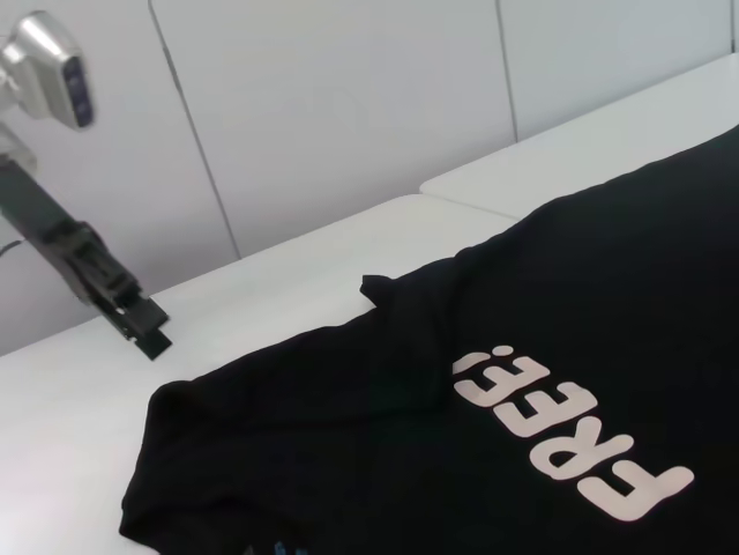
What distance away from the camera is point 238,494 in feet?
1.261

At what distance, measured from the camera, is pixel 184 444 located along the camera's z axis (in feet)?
1.440

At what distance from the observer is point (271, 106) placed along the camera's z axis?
30.98 inches

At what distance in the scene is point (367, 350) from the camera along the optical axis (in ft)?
1.605

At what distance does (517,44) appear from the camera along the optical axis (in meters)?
0.899

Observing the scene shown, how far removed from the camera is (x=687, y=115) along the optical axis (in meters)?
0.843

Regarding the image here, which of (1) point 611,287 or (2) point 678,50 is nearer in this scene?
(1) point 611,287

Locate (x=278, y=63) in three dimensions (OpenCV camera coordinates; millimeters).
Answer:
(-108, -239, 777)

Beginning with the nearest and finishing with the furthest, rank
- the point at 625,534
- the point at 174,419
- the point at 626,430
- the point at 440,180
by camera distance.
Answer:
the point at 625,534 < the point at 626,430 < the point at 174,419 < the point at 440,180

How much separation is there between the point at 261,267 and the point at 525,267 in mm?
282

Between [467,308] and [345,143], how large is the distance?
1.245 feet

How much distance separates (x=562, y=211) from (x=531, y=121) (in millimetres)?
325

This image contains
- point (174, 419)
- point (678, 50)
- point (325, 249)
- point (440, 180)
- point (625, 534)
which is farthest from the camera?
point (678, 50)

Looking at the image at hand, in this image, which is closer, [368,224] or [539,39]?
[368,224]

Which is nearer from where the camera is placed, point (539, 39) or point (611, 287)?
point (611, 287)

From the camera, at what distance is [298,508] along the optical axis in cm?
36.3

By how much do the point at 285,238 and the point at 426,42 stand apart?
11.43 inches

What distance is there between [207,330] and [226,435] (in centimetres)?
18.3

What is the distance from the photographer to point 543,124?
950 millimetres

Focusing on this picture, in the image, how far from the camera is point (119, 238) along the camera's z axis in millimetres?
758

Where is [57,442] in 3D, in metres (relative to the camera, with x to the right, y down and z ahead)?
(-0.220, 0.113, 0.487)

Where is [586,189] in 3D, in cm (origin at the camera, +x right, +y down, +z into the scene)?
(20.8, -8.9, 69.9)

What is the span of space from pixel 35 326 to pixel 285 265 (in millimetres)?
279
